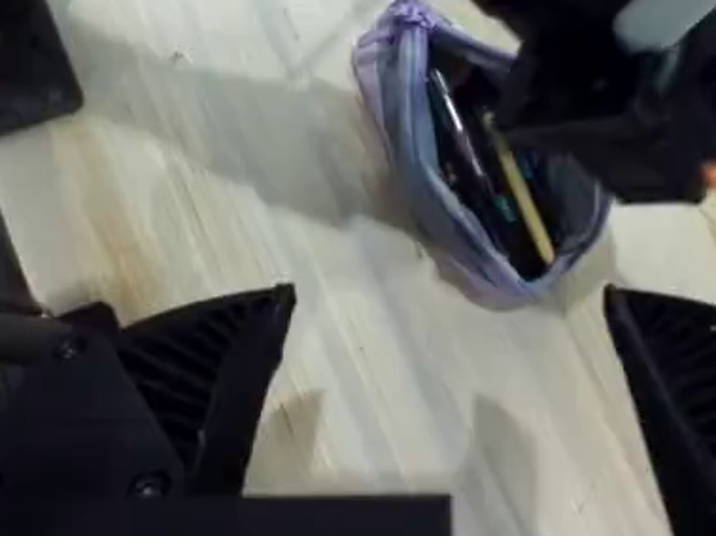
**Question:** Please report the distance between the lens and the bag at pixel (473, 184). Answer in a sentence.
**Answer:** I'd estimate 18in.

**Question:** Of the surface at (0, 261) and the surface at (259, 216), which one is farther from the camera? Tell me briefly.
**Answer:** The surface at (0, 261), by depth.

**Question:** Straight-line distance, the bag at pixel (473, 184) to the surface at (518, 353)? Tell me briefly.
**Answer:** Somewhere around 5in.

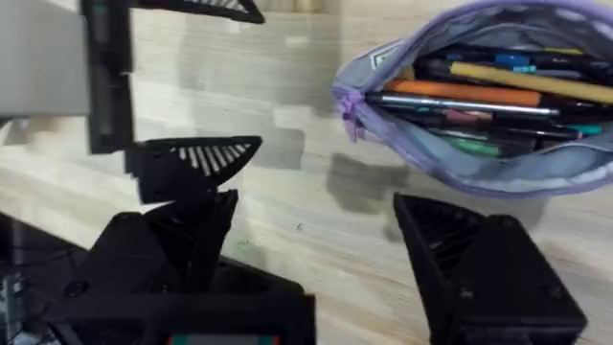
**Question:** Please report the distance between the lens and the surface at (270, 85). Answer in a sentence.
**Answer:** I'd estimate 15in.

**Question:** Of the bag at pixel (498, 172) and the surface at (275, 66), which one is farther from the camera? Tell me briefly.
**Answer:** The surface at (275, 66), by depth.

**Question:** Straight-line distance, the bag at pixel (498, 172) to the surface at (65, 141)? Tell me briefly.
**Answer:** Somewhere around 23in.

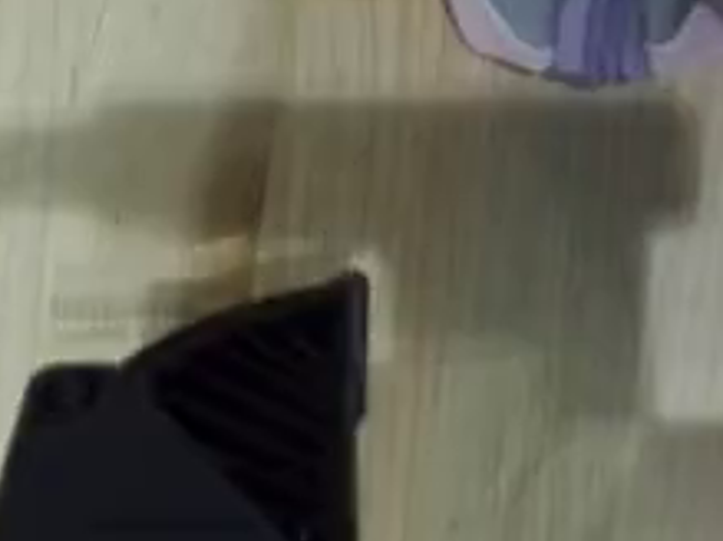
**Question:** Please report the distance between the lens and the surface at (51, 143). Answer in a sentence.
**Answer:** I'd estimate 11in.

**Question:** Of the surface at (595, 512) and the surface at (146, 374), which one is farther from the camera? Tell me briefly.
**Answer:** The surface at (595, 512), by depth.

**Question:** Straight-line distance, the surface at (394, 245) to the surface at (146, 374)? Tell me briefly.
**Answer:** Somewhere around 5in.

